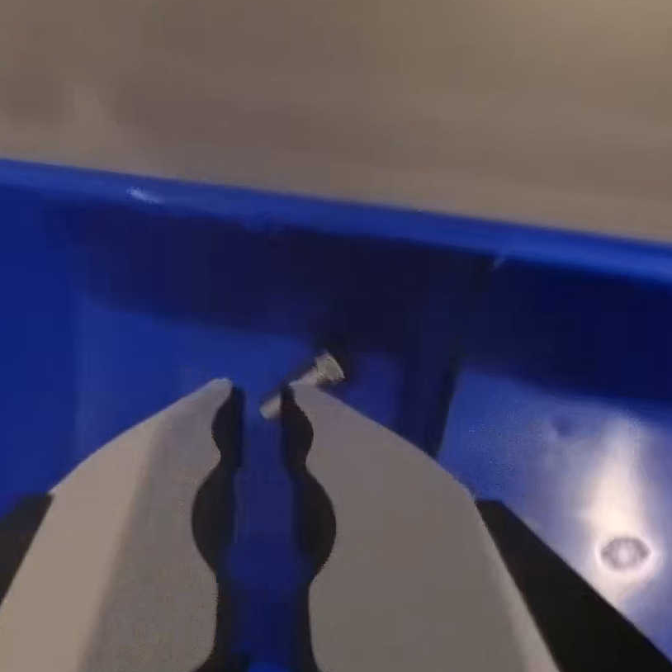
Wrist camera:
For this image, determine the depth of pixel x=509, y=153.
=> Roughly 21.5 cm.
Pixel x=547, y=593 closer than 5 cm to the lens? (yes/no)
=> No.
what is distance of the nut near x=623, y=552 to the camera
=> Roughly 23.7 cm.
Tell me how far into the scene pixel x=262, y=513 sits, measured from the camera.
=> Roughly 25.4 cm.
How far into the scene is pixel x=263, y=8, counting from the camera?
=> Roughly 21.6 cm.
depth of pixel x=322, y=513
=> Roughly 9.4 cm.
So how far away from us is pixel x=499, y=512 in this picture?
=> Roughly 9.4 cm.
